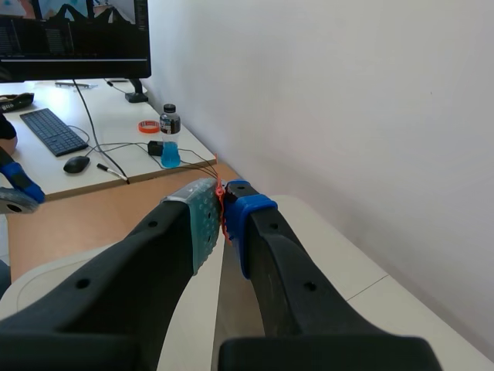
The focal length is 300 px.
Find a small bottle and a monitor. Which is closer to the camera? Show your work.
Small bottle: at (168, 119), depth ~ 99.2 cm
Monitor: at (52, 39), depth ~ 111.9 cm
Depths: 99.2 < 111.9
Closer: small bottle
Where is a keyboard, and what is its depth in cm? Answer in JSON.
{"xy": [49, 127], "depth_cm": 118.7}
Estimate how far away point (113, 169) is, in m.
1.034
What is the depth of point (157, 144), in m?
1.131
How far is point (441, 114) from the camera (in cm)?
51.8
